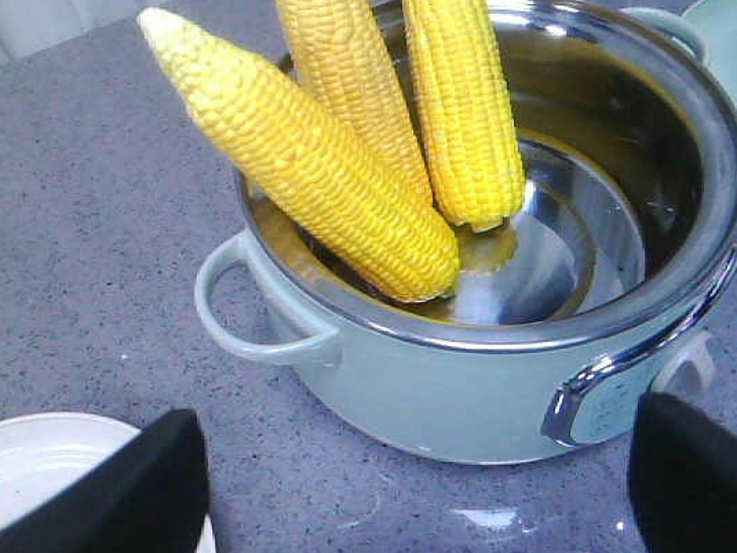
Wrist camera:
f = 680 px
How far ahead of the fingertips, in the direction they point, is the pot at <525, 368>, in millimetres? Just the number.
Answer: 133
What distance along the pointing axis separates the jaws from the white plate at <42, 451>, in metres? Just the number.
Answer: 0.20
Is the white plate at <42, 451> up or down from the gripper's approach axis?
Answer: down
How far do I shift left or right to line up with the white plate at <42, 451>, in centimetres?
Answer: left 20
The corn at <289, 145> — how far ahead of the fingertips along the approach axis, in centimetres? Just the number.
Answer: 18
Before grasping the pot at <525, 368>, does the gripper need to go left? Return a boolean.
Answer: false
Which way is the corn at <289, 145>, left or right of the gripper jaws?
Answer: left
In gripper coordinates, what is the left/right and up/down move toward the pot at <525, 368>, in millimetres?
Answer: right 44 and down 62
